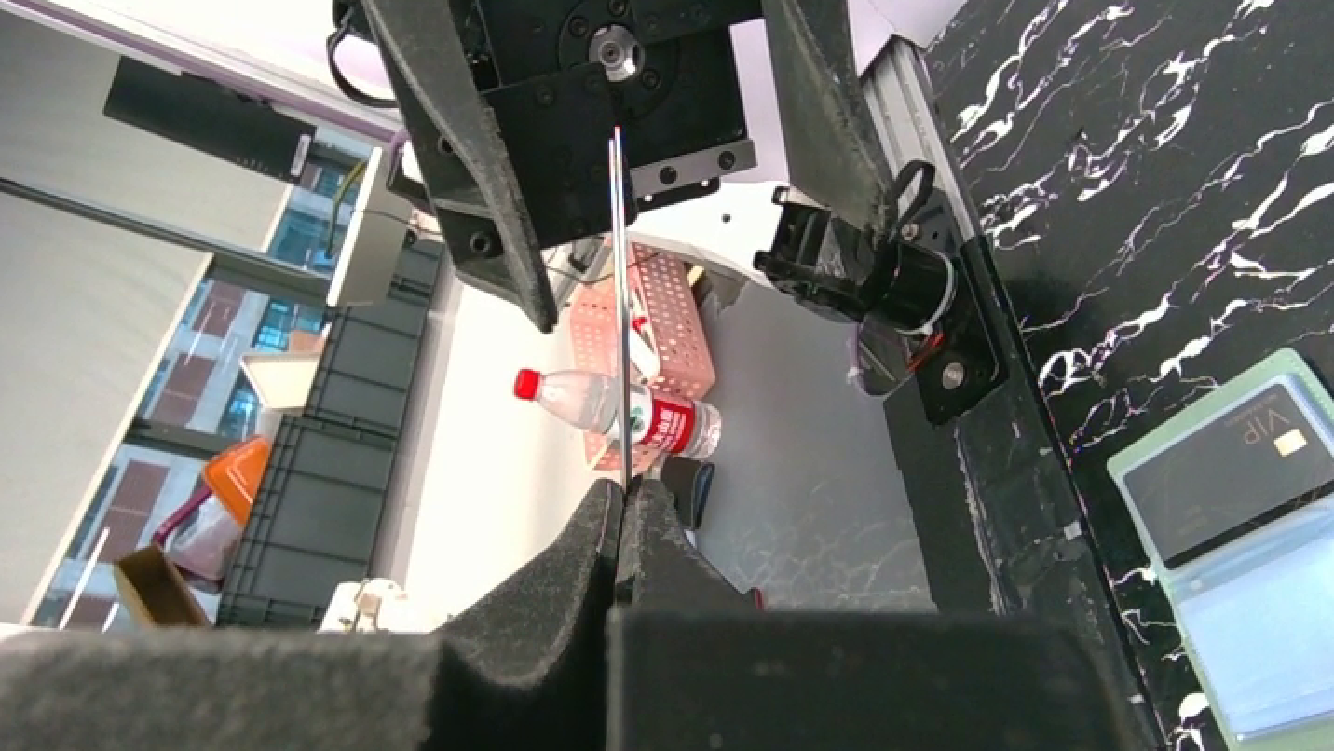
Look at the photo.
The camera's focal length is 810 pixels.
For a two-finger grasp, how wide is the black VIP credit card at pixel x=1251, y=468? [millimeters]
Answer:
52
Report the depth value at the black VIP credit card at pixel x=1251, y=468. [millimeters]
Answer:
360
